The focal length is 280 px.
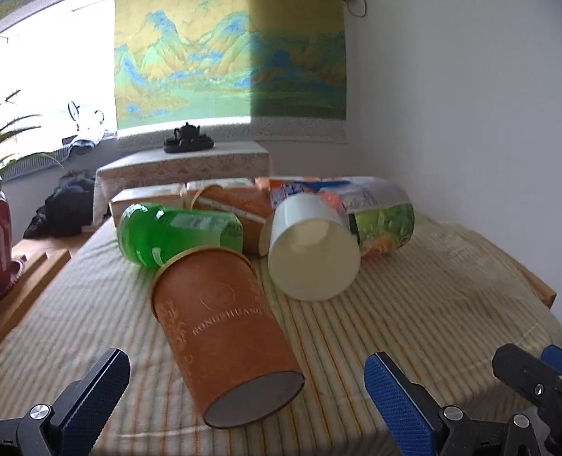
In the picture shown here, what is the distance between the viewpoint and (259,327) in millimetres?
125

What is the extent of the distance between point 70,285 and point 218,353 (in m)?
0.232

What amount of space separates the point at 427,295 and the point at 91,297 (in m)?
0.327

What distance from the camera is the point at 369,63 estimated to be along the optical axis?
1.502 meters

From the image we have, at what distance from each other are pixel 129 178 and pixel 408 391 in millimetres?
1155

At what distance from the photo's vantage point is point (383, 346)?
18.5cm

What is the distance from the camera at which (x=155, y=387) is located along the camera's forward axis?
0.141m

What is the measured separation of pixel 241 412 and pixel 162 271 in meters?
0.089

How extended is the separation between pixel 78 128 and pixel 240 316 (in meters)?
2.740

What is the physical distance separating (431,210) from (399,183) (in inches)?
11.33

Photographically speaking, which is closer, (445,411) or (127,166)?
(445,411)

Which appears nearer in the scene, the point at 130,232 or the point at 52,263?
the point at 130,232

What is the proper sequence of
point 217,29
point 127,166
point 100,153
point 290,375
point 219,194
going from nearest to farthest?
point 290,375
point 219,194
point 127,166
point 217,29
point 100,153

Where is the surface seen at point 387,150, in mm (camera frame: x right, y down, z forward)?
(608, -450, 1502)

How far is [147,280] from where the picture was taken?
0.253 meters

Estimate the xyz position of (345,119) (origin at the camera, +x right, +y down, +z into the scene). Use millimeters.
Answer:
(442, -737, 1776)

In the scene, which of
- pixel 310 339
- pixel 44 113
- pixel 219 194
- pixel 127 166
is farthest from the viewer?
pixel 44 113

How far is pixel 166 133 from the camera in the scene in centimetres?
157.0

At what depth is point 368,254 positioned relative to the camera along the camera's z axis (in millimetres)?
290

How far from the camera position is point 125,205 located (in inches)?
14.79

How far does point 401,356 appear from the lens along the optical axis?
17.5 centimetres

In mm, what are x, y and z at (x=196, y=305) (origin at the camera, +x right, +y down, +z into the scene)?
(-41, 38, 130)

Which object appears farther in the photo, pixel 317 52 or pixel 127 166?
pixel 317 52
